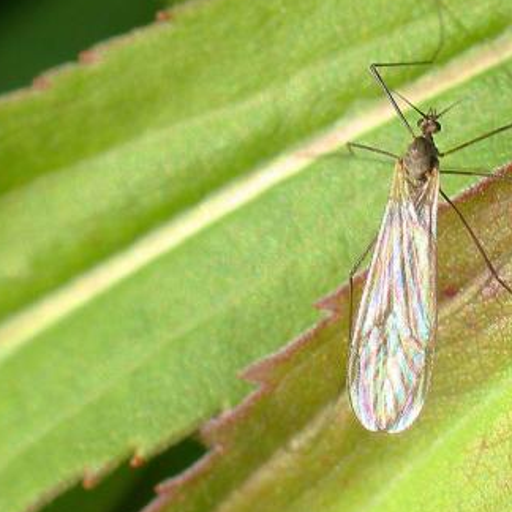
range to the crane fly at (414,278) (centimetres) = 5.7
